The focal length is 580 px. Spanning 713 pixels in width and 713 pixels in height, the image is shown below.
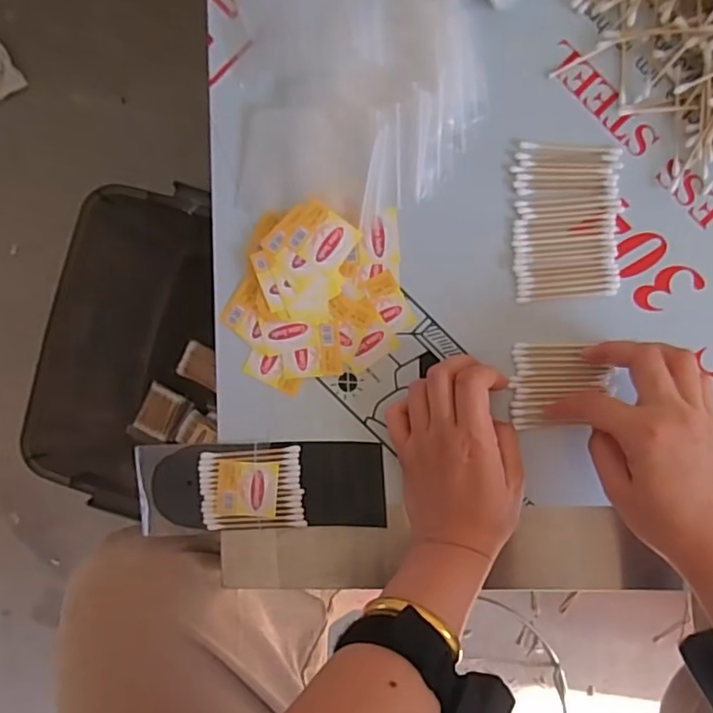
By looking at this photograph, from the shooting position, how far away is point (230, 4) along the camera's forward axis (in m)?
0.461

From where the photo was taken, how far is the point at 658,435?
0.312m

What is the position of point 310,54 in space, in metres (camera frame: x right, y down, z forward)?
(-0.027, -0.207, 0.440)

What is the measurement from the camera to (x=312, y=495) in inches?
16.92

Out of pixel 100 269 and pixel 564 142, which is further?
pixel 100 269

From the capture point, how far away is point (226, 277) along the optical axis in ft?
1.469

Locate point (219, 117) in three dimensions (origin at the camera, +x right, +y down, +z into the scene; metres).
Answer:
(-0.092, -0.166, 0.454)

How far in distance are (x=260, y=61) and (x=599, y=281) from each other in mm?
286

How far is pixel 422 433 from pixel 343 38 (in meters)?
0.276

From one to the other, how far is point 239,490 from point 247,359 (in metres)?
0.095

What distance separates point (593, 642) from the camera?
0.808 m

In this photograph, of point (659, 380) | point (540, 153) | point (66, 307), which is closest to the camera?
point (659, 380)

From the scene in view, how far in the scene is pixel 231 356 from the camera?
444mm

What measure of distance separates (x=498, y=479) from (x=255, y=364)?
193 millimetres

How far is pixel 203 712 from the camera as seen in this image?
0.393 meters

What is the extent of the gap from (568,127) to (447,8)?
0.114 metres

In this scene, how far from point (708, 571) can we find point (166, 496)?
1.197 feet

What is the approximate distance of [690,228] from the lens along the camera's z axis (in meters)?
0.394

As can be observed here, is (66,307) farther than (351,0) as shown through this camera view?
Yes

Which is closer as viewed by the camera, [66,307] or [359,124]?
[359,124]

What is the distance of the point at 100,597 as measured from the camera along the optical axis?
0.416 metres

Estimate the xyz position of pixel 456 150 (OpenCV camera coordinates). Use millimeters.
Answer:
(74, -144, 422)

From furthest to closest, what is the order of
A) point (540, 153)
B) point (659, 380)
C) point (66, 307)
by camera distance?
point (66, 307) > point (540, 153) > point (659, 380)
